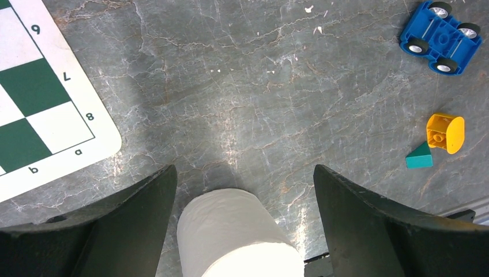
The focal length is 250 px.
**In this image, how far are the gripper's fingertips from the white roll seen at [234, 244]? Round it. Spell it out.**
Nine centimetres.

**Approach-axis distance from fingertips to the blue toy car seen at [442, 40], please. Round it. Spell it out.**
Twenty-two centimetres.

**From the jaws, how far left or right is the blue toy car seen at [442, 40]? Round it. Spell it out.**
Twenty-five centimetres right.

